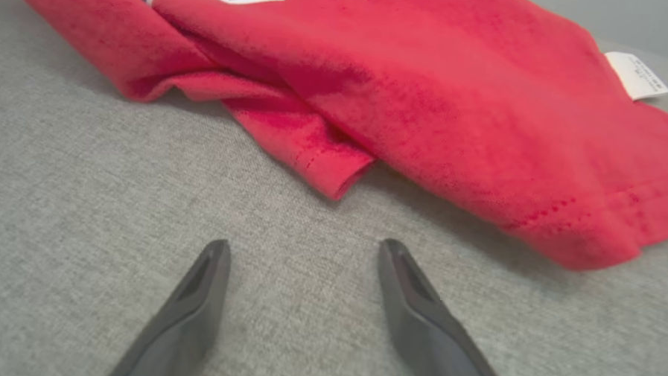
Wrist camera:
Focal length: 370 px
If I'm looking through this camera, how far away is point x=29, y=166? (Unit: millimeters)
117 mm.

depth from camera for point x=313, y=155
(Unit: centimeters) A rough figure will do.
12 cm.

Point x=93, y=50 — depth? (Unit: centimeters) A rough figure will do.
13 cm.

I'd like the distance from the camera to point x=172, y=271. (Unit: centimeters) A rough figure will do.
9 cm.

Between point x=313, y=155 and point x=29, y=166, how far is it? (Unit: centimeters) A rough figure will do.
10 cm.

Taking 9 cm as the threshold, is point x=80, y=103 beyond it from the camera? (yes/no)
Yes.

